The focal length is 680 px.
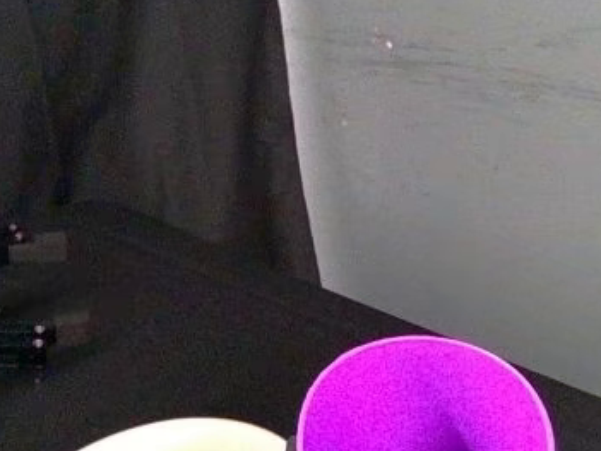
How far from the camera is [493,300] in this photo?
84.7cm

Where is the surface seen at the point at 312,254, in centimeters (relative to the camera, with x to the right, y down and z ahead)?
(1.9, 4.0, 95.0)

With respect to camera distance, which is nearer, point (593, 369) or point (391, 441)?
point (391, 441)

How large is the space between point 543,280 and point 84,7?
2.146ft

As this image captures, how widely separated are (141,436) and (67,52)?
656mm

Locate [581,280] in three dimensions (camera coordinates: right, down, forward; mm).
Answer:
(322, 63, 745)

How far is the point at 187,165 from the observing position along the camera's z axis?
965 millimetres

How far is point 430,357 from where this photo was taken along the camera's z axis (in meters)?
0.156

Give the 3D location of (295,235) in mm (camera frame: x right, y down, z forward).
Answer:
(-5, 14, 934)

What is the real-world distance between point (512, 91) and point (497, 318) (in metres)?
0.293

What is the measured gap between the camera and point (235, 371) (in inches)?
20.44

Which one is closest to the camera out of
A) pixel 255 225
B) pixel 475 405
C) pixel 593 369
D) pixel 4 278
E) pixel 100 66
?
pixel 475 405

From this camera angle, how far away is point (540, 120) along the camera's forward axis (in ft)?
2.378

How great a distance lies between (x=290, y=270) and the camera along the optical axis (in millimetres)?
946

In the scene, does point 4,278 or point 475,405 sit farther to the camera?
point 4,278

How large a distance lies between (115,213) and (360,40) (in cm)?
38.2

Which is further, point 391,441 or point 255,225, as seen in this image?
point 255,225

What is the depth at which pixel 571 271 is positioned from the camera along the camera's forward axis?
0.752m

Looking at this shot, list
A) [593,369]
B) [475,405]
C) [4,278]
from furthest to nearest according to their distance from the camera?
[593,369] > [4,278] > [475,405]

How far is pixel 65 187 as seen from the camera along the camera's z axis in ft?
3.002

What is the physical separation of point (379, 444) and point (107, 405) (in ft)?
1.244

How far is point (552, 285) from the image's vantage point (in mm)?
777

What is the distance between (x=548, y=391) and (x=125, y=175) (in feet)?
2.203
